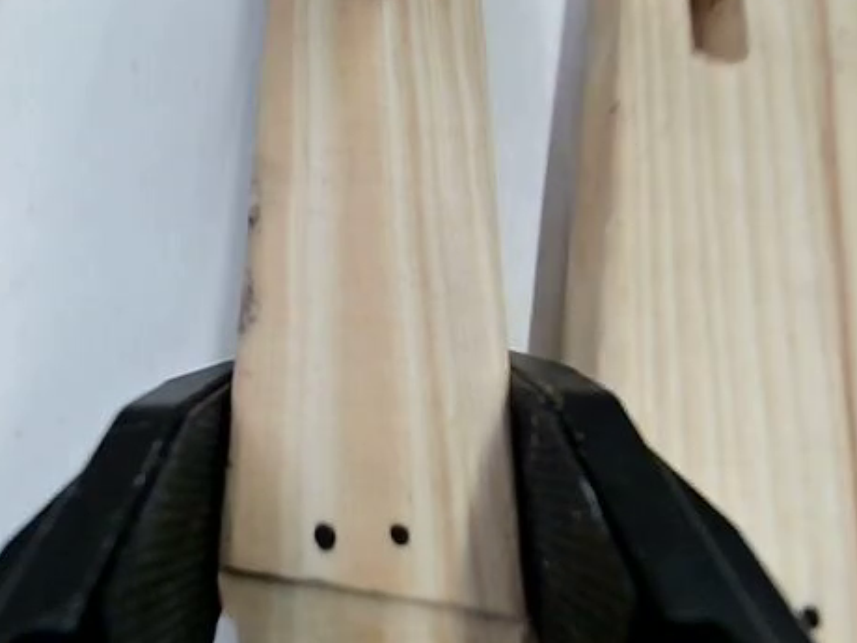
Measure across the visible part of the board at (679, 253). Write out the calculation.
Physical size ~ 5.0 cm
Edge pixels: (569, 263), (830, 241)
Size in the image = sqrt((830 - 569)**2 + (263 - 241)**2) = 262 px
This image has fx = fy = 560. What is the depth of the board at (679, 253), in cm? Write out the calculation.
Depth = focal length * physical size / size in the image = 560 * 5.0 / 262 = 10.7 cm
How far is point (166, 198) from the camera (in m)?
0.12
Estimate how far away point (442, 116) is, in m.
0.10
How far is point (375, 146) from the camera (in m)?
0.10
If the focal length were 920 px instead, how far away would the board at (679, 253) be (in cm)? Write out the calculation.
Depth = focal length * physical size / size in the image = 920 * 5.0 / 262 = 17.6 cm
